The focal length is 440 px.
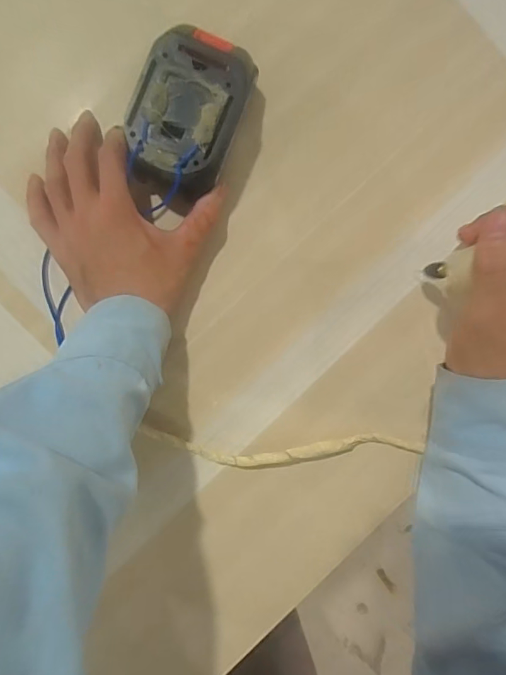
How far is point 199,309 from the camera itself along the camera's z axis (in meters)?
0.369

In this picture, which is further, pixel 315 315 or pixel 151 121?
pixel 315 315

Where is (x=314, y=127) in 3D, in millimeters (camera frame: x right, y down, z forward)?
(51, -177, 371)

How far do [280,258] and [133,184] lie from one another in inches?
5.19

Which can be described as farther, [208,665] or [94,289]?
[208,665]

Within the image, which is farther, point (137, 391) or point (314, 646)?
point (314, 646)

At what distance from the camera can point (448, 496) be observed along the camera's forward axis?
1.064 ft

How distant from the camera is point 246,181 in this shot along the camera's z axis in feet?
1.206

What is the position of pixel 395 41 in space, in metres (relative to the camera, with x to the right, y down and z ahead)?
(0.119, -0.247, 0.369)

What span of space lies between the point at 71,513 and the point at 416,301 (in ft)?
1.013

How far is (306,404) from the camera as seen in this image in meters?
0.378

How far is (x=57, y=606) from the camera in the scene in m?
0.193

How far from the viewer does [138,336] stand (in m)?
0.299

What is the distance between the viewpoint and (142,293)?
319mm

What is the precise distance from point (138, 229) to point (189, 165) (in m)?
0.059

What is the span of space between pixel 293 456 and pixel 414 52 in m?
0.352

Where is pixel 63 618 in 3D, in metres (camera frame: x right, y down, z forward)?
(-0.083, 0.124, 0.193)

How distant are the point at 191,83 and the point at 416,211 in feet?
0.688

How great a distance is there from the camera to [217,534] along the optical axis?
0.377 meters

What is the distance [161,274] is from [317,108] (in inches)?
7.70

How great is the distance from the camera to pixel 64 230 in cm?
32.4

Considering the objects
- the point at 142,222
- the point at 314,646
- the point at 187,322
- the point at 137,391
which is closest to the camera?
the point at 137,391

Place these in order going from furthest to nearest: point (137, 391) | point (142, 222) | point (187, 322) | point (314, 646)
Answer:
point (314, 646) > point (187, 322) > point (142, 222) > point (137, 391)
